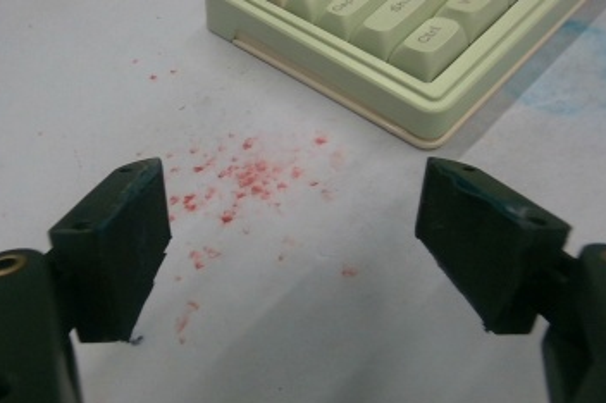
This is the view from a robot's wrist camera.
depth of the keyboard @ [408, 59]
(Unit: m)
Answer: around 0.130 m
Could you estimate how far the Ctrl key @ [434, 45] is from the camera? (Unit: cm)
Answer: around 12.6 cm
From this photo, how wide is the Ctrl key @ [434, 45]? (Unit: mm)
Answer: around 23 mm
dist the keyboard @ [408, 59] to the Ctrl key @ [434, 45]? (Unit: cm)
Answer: around 0.9 cm
